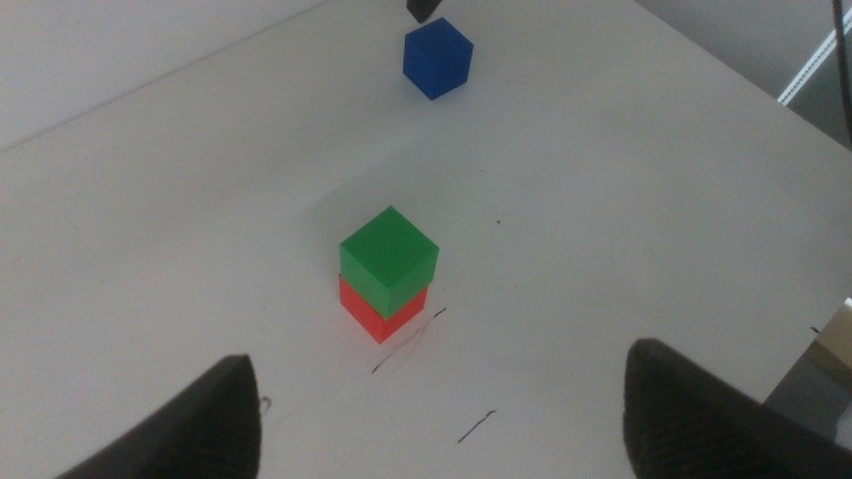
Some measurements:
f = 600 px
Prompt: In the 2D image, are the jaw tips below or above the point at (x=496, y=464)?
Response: Above.

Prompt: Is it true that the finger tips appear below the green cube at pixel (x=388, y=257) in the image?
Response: Yes.

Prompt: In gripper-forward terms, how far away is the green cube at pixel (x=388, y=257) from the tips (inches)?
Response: 11.1 in.

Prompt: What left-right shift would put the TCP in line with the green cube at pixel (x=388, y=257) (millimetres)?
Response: 30 mm left.

